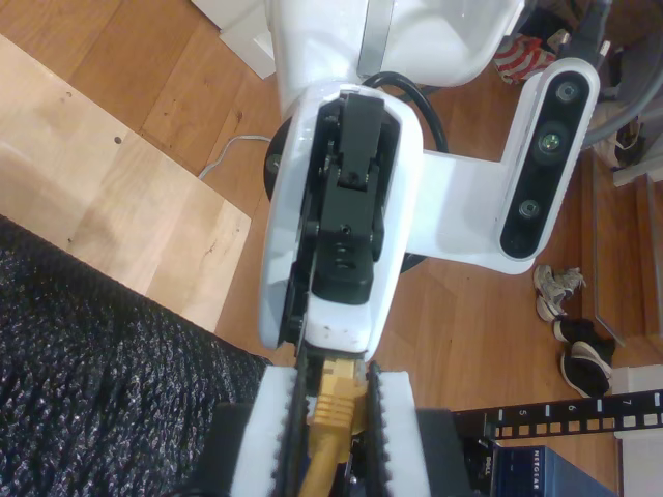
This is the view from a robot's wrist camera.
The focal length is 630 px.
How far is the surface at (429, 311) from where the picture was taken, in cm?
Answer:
Its depth is about 235.7 cm.
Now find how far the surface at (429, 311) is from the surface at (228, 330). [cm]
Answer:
My estimate is 90.9 cm.
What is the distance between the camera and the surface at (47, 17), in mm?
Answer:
The depth is 1600 mm.
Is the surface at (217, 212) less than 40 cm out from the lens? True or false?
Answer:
False
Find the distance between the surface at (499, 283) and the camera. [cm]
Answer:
Around 279.2 cm.
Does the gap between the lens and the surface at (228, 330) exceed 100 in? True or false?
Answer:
False
